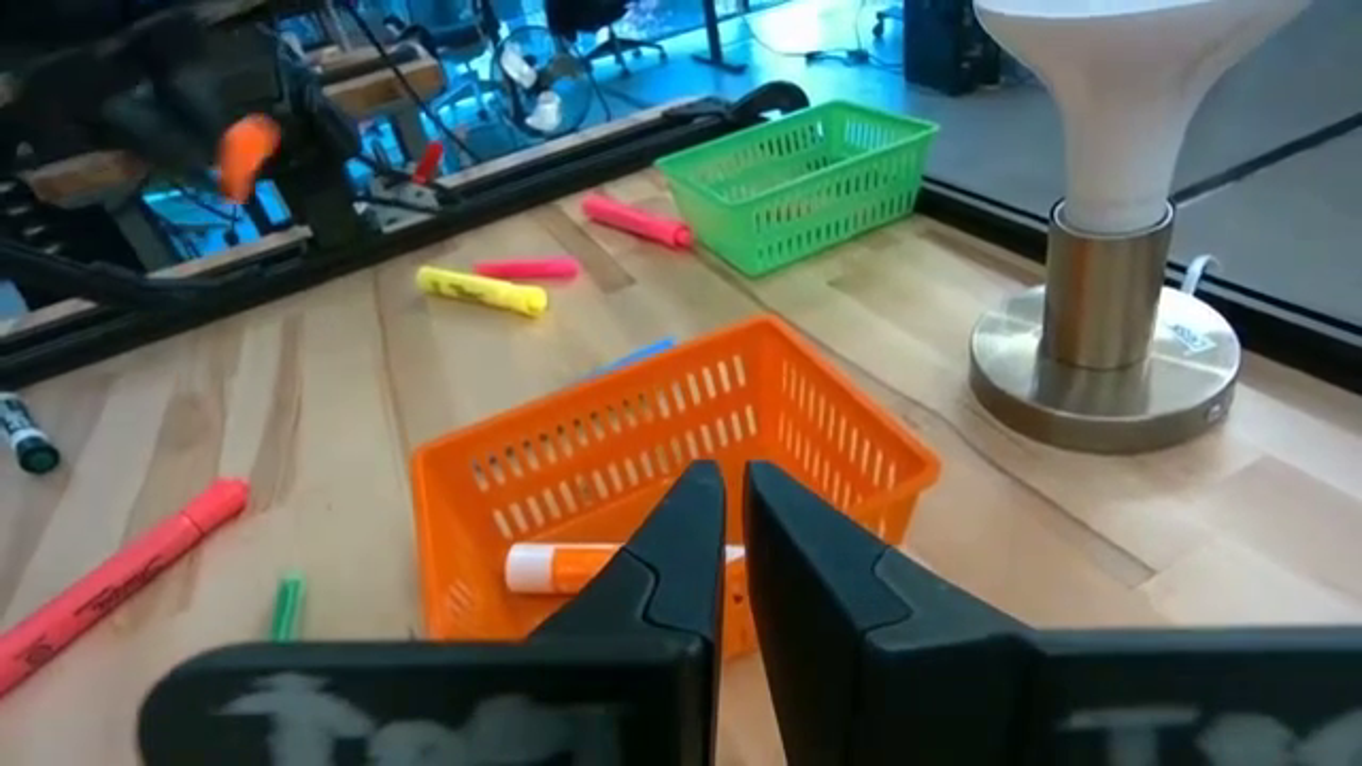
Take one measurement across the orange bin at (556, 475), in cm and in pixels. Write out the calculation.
True size ≈ 15.4 cm
Edges: (418, 534), (886, 414)
Size in pixels = √((886 - 418)² + (534 - 414)²) = 483 px
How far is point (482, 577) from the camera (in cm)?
24.7
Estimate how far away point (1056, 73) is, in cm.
21.0
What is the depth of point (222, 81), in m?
0.338
